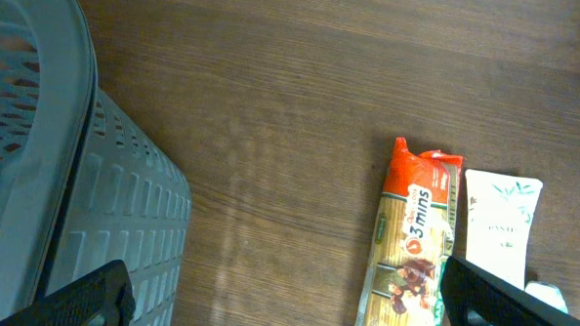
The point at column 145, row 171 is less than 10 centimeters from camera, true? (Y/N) N
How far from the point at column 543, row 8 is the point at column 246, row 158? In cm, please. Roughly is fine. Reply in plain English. approx 44 centimeters
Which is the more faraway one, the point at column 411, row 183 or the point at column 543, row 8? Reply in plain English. The point at column 543, row 8 is the farther one.
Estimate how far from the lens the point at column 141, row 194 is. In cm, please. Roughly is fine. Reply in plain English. I'd estimate 20 centimeters.
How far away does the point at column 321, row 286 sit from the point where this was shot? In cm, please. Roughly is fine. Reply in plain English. It's about 36 centimeters away.
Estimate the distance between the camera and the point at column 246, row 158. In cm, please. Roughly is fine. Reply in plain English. Roughly 39 centimeters.
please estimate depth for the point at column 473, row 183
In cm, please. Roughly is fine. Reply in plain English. Around 37 centimeters.
